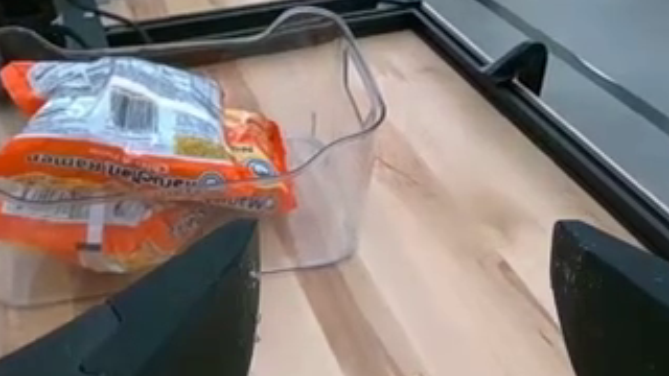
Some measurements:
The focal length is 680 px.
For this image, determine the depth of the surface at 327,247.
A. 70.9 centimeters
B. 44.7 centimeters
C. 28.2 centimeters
B
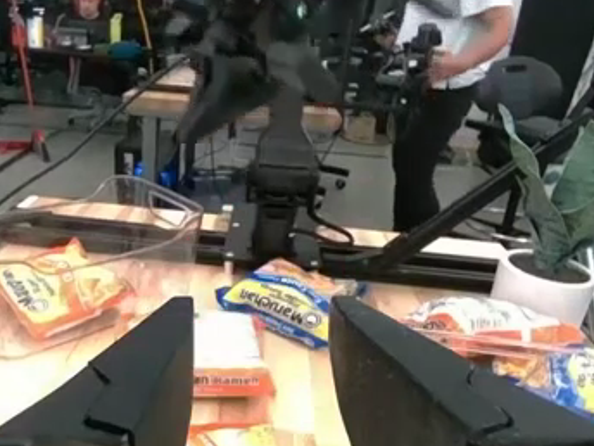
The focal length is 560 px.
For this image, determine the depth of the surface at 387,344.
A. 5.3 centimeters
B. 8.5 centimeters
B
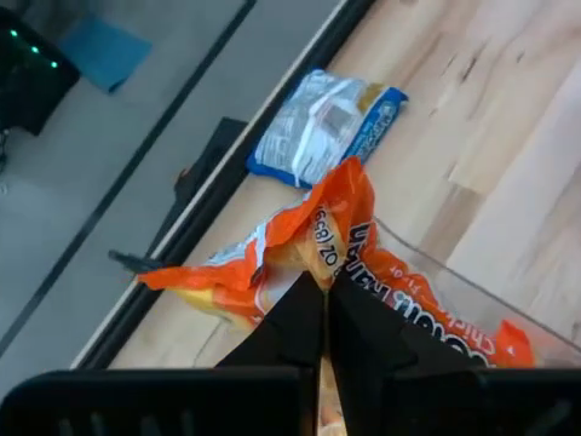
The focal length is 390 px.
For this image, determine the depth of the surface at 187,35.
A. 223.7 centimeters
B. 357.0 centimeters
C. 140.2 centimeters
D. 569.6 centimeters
A
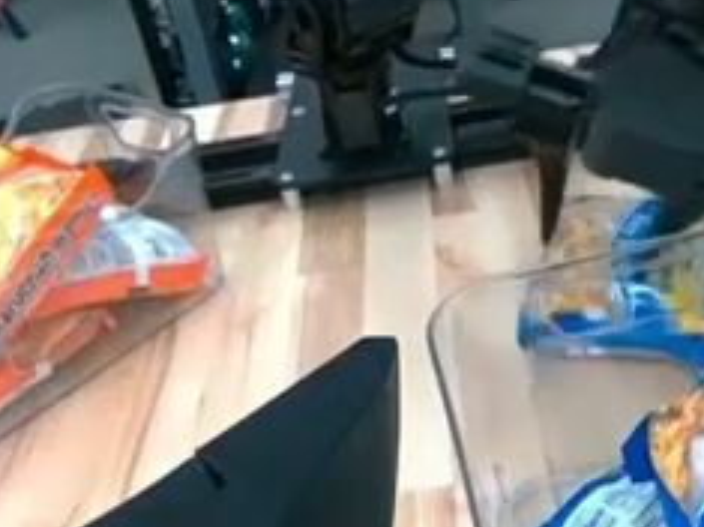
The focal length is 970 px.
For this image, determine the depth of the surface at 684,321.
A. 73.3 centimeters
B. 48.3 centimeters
B
